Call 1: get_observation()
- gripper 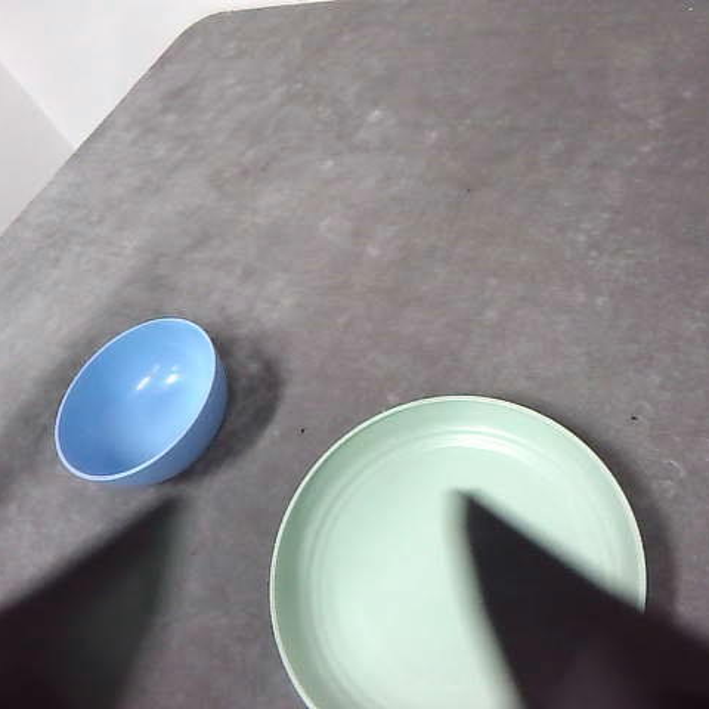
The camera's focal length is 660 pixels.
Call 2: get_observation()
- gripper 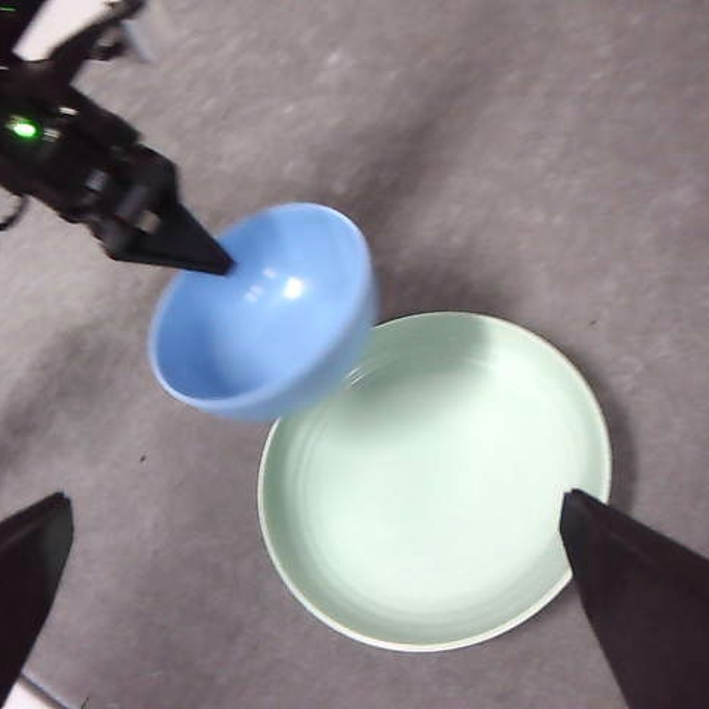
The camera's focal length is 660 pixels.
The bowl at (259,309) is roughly 13cm across.
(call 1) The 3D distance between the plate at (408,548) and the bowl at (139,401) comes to 25cm.
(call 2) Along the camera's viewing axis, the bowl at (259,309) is 42cm out.
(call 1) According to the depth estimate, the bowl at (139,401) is 53cm from the camera.
